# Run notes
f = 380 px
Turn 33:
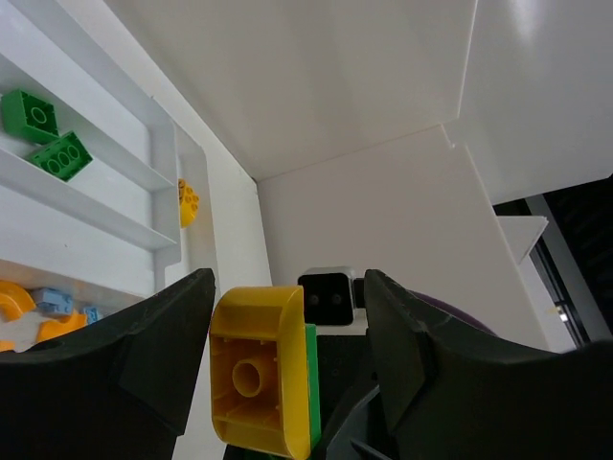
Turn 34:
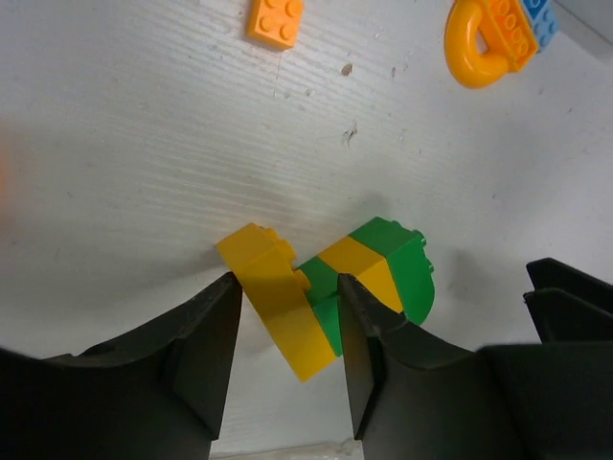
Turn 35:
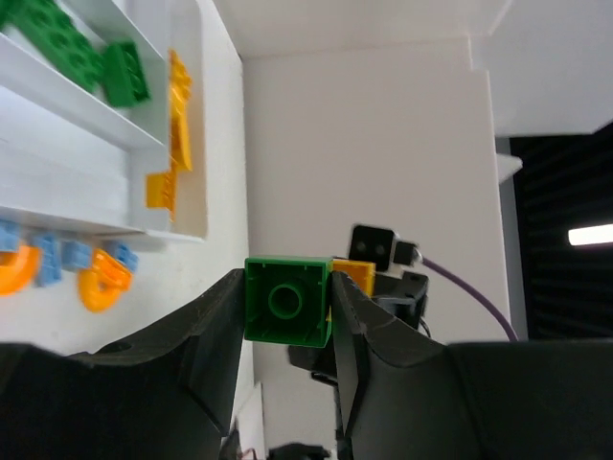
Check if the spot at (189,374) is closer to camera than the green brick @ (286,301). yes
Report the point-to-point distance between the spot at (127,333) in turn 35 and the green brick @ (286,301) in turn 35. The actual distance between the spot at (127,333) in turn 35 and the green brick @ (286,301) in turn 35 is close to 9.2 inches.
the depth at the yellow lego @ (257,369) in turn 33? The distance from the camera to the yellow lego @ (257,369) in turn 33 comes out to 4.9 inches.
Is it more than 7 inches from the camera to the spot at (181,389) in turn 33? no
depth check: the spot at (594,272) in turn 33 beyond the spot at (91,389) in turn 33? yes
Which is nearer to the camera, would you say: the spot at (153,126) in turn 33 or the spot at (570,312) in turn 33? Between the spot at (153,126) in turn 33 and the spot at (570,312) in turn 33, the one closer to the camera is the spot at (153,126) in turn 33.
